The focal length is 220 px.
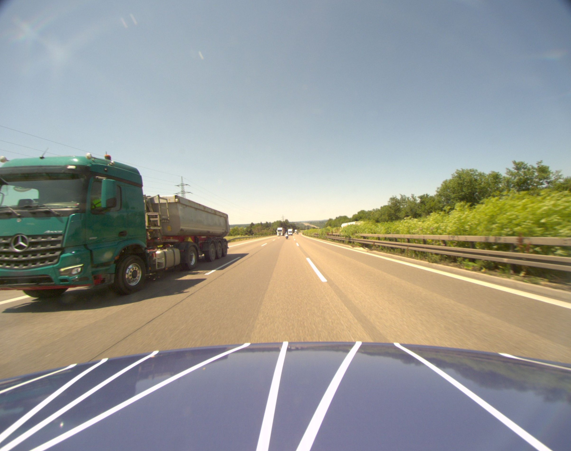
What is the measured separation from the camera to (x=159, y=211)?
28.7 ft

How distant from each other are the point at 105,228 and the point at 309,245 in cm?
2127

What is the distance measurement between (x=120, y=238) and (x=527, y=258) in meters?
10.5

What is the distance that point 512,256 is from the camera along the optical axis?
6.34 metres

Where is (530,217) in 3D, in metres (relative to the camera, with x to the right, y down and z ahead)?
(6.93, -0.21, 6.10)

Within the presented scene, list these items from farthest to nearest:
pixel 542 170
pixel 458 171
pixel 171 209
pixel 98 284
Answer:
pixel 458 171 > pixel 542 170 > pixel 171 209 > pixel 98 284

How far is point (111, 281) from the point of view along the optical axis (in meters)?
5.23

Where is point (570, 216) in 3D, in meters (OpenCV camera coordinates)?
(6.43, -0.20, 4.86)

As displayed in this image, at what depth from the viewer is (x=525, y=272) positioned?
21.4 feet

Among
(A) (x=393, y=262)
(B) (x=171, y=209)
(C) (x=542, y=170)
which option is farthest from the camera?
(C) (x=542, y=170)

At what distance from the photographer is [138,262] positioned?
6.16 metres

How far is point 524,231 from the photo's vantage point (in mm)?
5575

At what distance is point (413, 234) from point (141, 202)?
1334cm

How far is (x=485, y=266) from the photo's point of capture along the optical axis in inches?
307

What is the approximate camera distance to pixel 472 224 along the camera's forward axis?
7673 millimetres

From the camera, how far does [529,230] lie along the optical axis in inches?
253

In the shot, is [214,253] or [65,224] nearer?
[65,224]

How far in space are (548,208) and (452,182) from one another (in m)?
43.8

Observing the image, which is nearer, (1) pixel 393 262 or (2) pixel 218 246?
(1) pixel 393 262

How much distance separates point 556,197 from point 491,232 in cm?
176

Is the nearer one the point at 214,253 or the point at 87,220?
the point at 87,220

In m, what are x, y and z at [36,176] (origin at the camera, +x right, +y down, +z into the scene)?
(-5.60, -1.09, 4.93)

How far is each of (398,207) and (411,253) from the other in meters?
61.3
